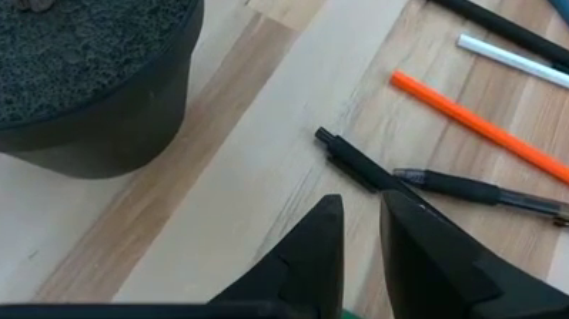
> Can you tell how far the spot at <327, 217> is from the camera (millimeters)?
I'd say 90mm.
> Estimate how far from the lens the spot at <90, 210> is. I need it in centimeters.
Roughly 22.7cm from the viewpoint.
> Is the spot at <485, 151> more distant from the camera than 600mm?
No
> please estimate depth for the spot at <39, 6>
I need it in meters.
Its depth is about 0.165m.
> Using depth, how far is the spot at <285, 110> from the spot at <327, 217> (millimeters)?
They're about 167mm apart.
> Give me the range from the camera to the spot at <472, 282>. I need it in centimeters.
6.3cm from the camera.
